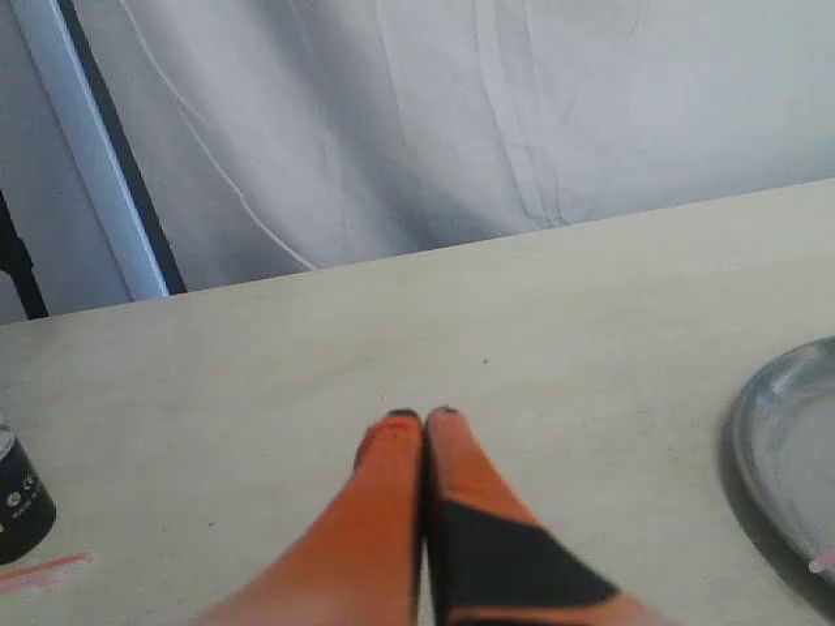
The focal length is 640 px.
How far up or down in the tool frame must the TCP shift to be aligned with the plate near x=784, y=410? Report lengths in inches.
down by 5.3 inches

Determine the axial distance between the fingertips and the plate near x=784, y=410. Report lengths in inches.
approx. 9.2 inches

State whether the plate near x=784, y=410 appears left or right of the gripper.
right

